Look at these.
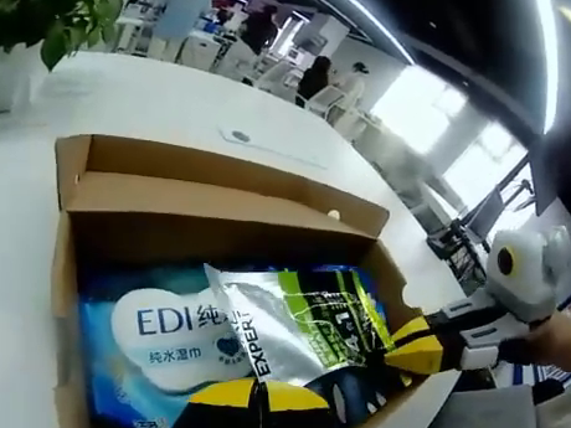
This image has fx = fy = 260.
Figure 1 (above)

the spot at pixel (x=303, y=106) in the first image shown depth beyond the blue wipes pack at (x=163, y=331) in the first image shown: 2.70 m.
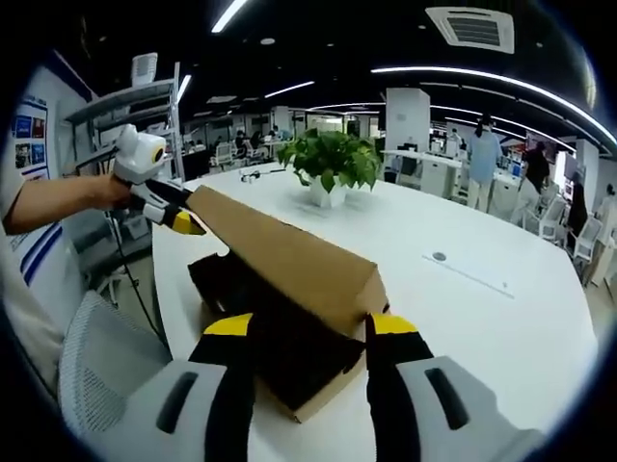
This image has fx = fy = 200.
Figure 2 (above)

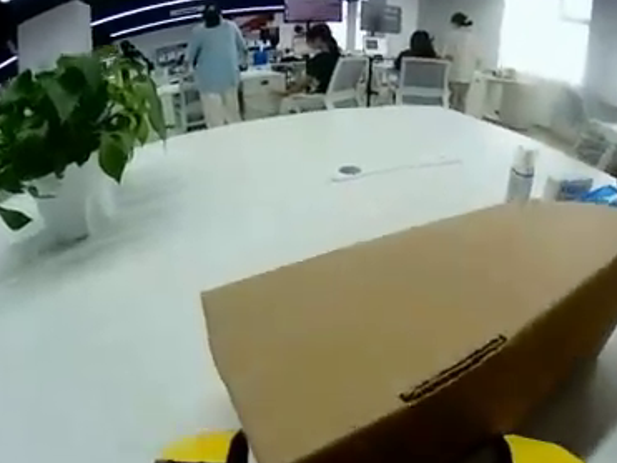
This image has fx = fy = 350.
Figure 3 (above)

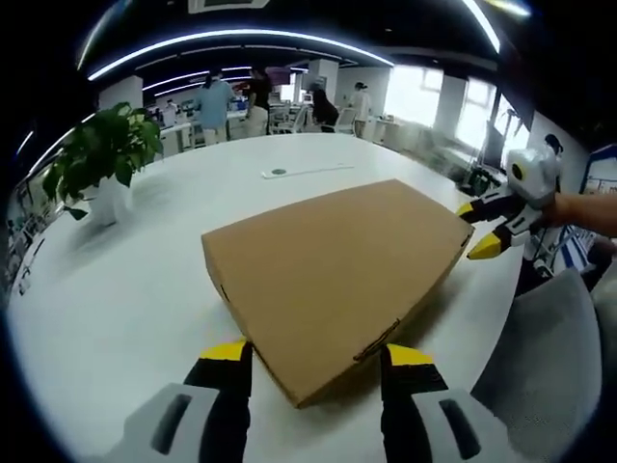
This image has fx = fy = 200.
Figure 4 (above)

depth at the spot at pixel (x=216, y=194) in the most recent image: 0.41 m.
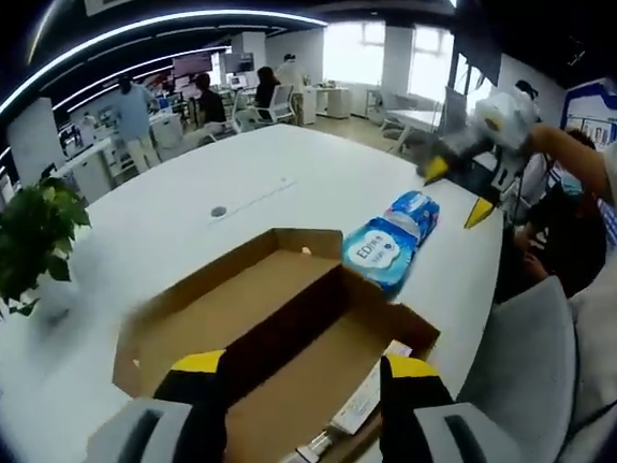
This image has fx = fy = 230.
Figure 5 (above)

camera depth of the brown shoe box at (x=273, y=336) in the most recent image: 0.24 m.
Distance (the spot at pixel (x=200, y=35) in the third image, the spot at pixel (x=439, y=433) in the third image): 2.93 m.
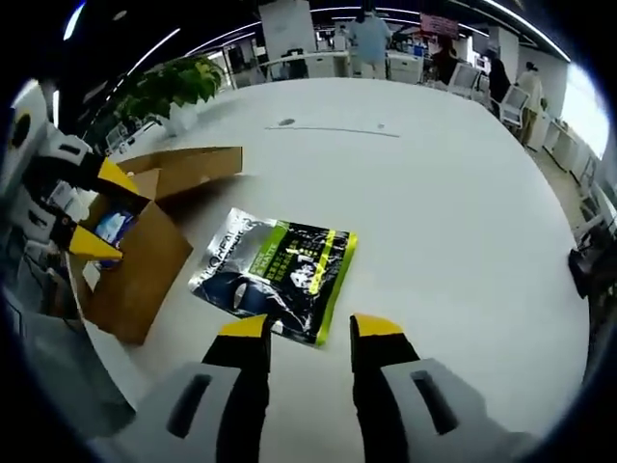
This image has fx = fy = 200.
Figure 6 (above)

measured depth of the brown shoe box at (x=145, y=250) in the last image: 0.16 m.
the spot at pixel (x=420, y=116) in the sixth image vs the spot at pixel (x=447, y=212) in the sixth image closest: The spot at pixel (x=447, y=212) in the sixth image.
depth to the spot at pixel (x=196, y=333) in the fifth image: 0.23 m.
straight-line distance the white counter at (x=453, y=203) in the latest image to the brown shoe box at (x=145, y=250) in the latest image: 0.38 m.
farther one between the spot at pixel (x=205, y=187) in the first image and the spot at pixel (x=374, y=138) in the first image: The spot at pixel (x=374, y=138) in the first image.
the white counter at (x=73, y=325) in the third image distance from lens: 0.32 m.
